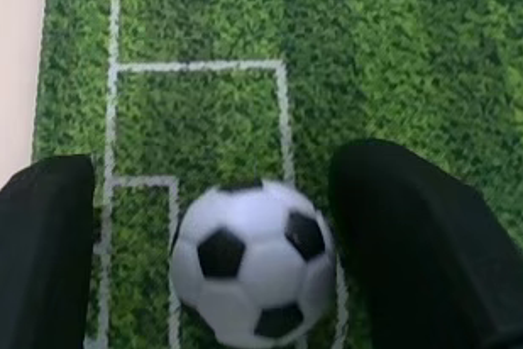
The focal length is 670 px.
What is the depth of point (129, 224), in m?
0.10
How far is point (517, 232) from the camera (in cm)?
10.2
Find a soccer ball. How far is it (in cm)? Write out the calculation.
Position in the image: (254, 254)
Endpoints: (240, 187), (265, 348)
Apparent size = √((265 − 240)² + (348 − 187)²) = 163 px
True size ≈ 2.2 cm
Distance = focal length × true size / apparent size = 670 × 2.2 / 163 = 9.0 cm
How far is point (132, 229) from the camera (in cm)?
10.5
